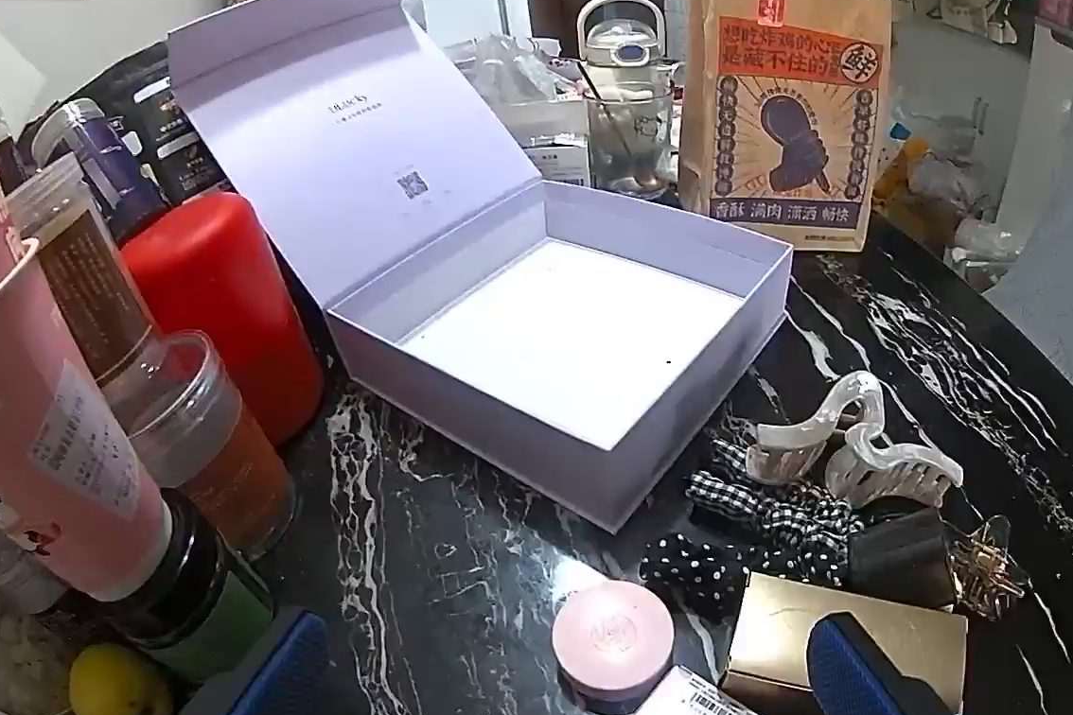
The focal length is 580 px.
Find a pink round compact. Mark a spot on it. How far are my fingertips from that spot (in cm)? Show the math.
Where the fingertips would meet: pixel (561, 595), depth ≈ 13.1 cm
Pink round compact: pixel (614, 634), depth ≈ 22.7 cm
Forward = object depth − fingertip depth = 22.7 − 13.1 = 9.6 cm
Right of the fingertips ≈ 2.1 cm
Down from the fingertips ≈ 4.2 cm
Straight-line distance = √(forward² + right² + down²) = √(9.6² + 2.1² + 4.2²) = 10.7 cm
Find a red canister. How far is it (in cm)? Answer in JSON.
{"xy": [204, 271], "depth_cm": 25.6}
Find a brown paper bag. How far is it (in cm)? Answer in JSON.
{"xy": [788, 71], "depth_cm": 33.9}
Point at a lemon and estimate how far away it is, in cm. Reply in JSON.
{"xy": [120, 689], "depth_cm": 19.2}
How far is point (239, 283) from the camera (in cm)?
27.8
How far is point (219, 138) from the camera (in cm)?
31.1
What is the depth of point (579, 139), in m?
0.482
